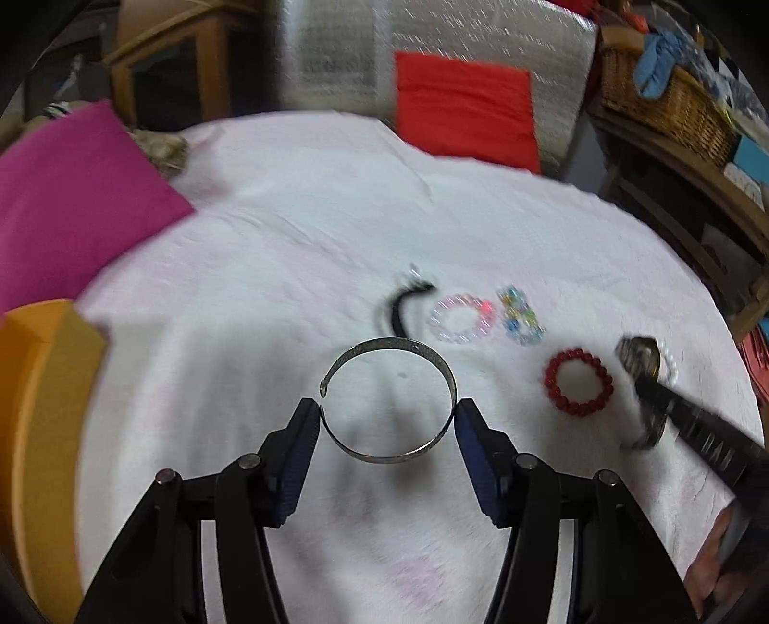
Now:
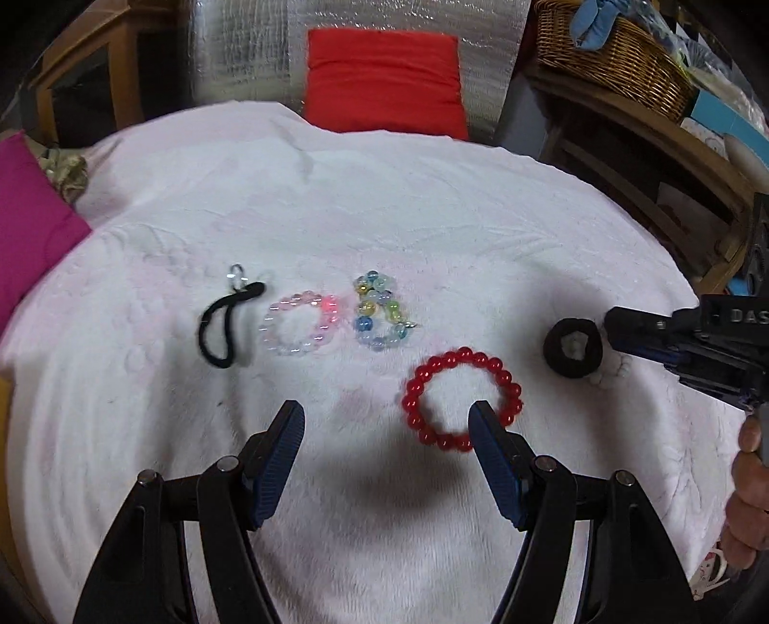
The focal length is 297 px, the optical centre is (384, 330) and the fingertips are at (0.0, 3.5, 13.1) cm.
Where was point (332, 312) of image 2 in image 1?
[490, 313]
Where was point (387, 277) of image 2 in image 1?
[521, 292]
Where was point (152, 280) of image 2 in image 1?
[307, 264]
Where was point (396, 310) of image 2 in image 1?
[532, 317]
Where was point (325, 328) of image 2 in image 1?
[482, 324]
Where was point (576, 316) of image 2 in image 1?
[643, 336]
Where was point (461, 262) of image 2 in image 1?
[568, 287]
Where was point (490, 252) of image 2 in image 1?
[584, 281]
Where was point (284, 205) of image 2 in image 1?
[417, 219]
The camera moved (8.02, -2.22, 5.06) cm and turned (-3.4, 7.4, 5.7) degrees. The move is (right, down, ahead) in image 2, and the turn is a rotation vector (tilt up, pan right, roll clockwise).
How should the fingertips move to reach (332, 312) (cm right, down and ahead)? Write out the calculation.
Same point in image 1: (490, 313)
Lens distortion: small
Without the rotation = (490, 313) rotated by (3.4, -7.4, -5.7) degrees = (446, 288)
Shift in x = 446 - 332 = 114 px
Pixels from centre = 446 - 384 = 62 px
Depth = (focal length * move right - pixels from centre * move ahead) / shift = (297 * 8.02 - 62 * 5.06) / 114 = (2381.94 - 313.72) / 114 = 2068.22 / 114 = 18.1 cm
Right of the camera = (x - centre x) * depth / focal length = (332 - 384) * 18.1 / 297 = -3.2 cm
Down from the camera = (y - centre y) * depth / focal length = (312 - 330) * 18.1 / 297 = -1.1 cm
Offset = (right, down, depth) - fingertips = (-3.2, -1.1, 18.1) - (0.0, 3.5, 13.1) = (-3.2, -4.6, 5.0) cm
Between the fingers? no
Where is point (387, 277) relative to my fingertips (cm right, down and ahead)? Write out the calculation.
Same point in image 1: (521, 292)
Lens distortion: too large to triangulate
Depth by eye: about 19.8 cm
Right of the camera = (x - centre x) * depth / focal length = (387 - 384) * 19.8 / 297 = 0.2 cm
Down from the camera = (y - centre y) * depth / focal length = (277 - 330) * 19.8 / 297 = -3.5 cm
Offset = (right, down, depth) - fingertips = (0.2, -3.5, 19.8) - (0.0, 3.5, 13.1) = (0.2, -7.0, 6.7) cm
Between the fingers? no
